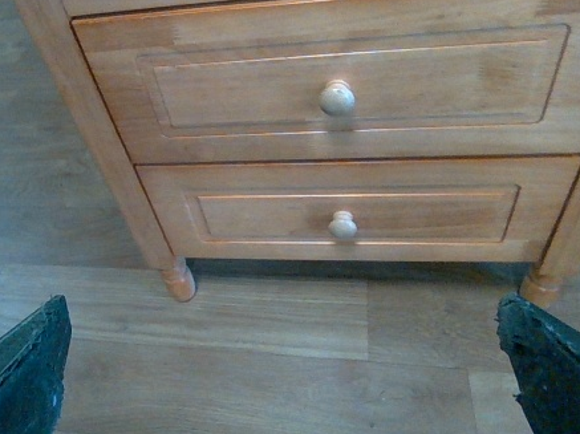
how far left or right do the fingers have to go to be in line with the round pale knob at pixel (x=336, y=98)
Right by 0.063 m.

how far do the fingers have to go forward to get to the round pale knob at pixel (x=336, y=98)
About 0.278 m.

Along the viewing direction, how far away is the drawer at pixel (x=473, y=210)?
About 0.466 m.

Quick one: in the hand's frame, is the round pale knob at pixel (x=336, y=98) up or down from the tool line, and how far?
Down by 0.060 m.

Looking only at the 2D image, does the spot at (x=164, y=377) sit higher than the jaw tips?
No.

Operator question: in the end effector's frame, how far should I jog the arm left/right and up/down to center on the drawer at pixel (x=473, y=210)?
Right by 0.203 m and down by 0.179 m.

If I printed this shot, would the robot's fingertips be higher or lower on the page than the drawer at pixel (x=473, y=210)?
Lower.

